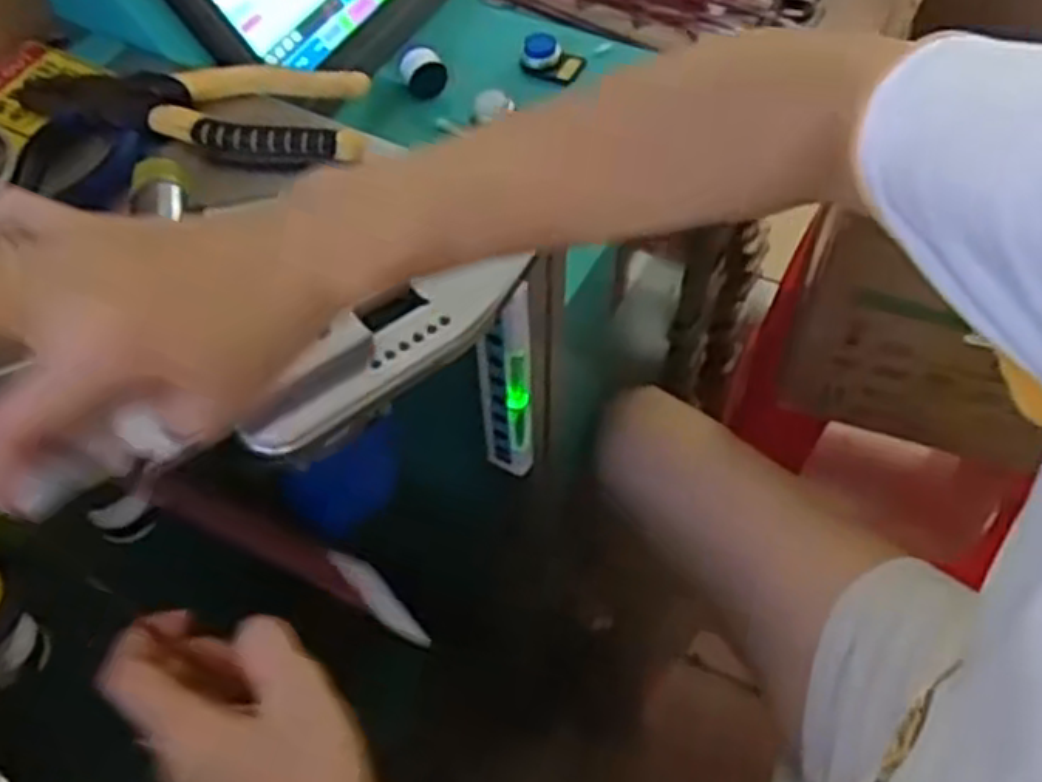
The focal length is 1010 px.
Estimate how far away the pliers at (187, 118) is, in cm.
57.5
